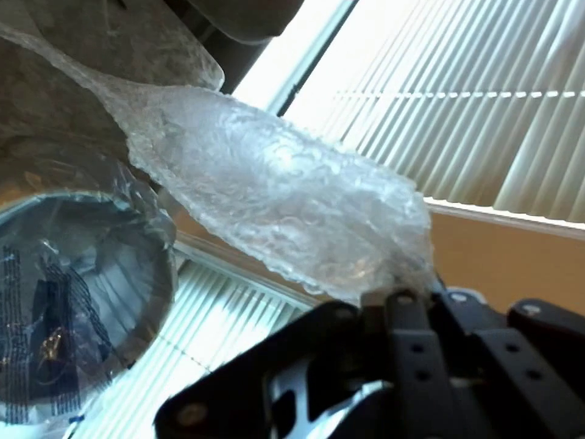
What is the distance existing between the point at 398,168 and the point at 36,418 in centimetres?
53.5

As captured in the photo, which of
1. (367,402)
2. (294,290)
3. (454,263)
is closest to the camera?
(367,402)

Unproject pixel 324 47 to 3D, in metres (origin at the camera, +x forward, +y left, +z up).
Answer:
(0.903, -0.066, 0.347)

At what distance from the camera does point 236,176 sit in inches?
6.10

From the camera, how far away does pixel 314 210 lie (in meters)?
0.144

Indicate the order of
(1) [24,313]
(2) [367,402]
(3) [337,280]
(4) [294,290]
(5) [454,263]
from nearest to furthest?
(2) [367,402], (3) [337,280], (1) [24,313], (5) [454,263], (4) [294,290]

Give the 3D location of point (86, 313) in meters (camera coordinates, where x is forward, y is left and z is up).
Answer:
(0.486, 0.214, -0.099)

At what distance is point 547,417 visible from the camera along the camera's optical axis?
71 mm

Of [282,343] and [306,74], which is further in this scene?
[306,74]

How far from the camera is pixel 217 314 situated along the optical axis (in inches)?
28.42

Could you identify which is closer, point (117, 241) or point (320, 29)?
point (117, 241)

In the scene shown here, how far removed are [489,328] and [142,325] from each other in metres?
0.461

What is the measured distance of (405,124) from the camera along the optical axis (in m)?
0.699

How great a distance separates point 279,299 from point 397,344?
57.4 cm

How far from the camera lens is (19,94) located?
0.618 meters

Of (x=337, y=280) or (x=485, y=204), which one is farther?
(x=485, y=204)

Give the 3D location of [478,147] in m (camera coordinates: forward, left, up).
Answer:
(0.604, -0.258, 0.101)

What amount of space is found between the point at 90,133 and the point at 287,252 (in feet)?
2.051

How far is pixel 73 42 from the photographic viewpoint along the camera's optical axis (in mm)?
645

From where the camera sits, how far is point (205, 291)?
761 mm

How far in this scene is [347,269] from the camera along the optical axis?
0.142m

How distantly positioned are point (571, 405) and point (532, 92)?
62.6 cm

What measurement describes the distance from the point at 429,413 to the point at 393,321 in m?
0.040
